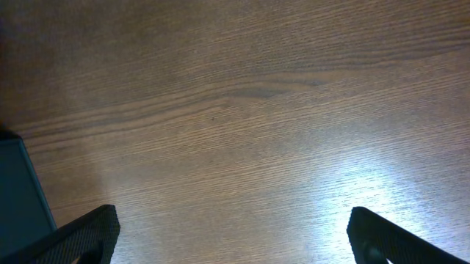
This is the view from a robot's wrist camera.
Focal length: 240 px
**Ignoring left-right and up-down, how far ahead of the fingers along the tool axis is the container near (21, 182)?**
13.6 cm

**Sideways move to line up with the container near (21, 182), please.**
23.0 cm to the left

